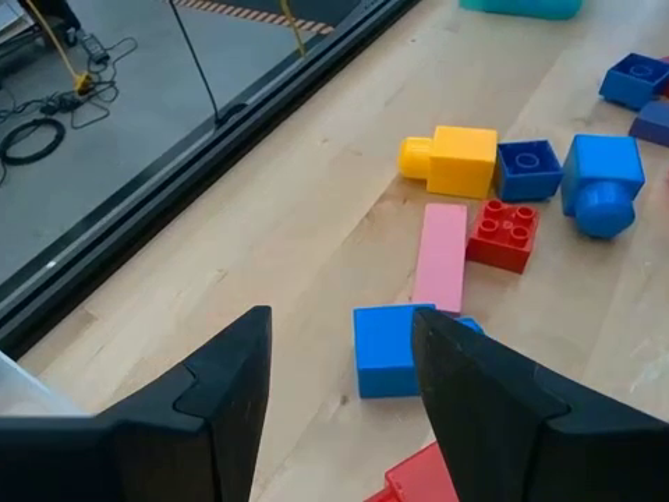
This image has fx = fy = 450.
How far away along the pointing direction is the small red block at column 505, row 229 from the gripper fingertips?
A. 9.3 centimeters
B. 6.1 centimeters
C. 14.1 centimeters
C
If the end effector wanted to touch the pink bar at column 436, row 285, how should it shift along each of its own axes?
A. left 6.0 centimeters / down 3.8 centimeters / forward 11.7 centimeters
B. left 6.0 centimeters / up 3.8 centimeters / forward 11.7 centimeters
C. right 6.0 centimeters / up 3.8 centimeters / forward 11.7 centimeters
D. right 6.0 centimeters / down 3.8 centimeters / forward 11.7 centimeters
D
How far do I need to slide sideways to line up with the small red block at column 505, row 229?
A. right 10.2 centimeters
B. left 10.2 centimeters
A
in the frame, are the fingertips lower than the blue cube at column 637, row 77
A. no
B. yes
B
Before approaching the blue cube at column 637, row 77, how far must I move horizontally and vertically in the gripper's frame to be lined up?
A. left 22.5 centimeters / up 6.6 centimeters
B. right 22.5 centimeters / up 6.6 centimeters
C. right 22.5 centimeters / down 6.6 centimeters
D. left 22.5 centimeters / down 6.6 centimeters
B
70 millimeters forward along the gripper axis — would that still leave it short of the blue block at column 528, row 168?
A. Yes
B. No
A
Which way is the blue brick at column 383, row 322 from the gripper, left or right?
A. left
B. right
B
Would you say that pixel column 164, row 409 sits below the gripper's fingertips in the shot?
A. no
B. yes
B
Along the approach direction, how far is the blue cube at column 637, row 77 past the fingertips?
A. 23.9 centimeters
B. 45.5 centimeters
A
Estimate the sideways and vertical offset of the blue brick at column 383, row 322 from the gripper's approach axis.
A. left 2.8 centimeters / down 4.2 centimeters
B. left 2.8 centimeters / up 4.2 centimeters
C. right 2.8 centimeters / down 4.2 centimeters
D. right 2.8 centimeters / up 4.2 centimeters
C
